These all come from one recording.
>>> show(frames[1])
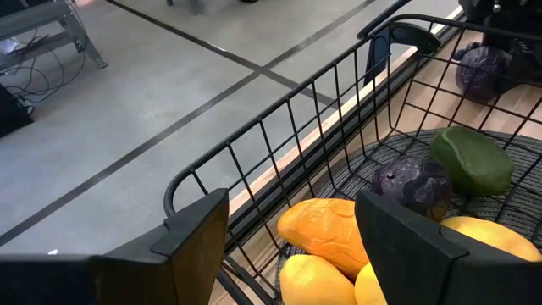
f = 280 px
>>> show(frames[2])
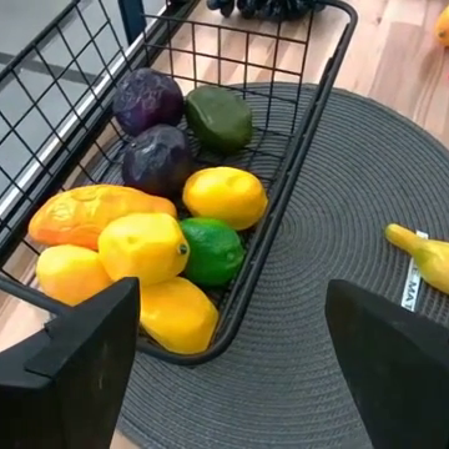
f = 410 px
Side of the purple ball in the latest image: left.
